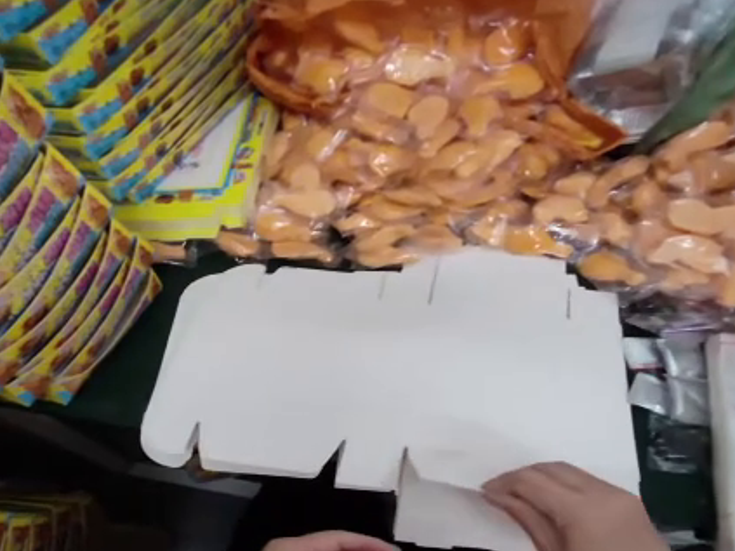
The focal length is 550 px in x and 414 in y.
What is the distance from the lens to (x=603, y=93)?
76.2cm

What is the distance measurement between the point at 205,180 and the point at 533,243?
408mm

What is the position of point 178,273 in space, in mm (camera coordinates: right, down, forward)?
(-232, -1, 662)

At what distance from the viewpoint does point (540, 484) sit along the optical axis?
29.9 centimetres

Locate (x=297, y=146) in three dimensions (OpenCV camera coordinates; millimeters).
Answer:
(-95, -205, 746)

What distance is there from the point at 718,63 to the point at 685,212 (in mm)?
181

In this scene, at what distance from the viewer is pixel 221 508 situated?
41.70 inches

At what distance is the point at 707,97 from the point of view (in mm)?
685

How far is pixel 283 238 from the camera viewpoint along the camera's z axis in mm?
662

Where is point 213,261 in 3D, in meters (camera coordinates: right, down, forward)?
(-0.190, -0.020, 0.670)

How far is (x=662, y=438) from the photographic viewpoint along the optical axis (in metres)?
0.52

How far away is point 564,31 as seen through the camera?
0.67m

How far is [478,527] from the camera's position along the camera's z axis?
411 mm

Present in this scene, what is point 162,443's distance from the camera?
491 mm
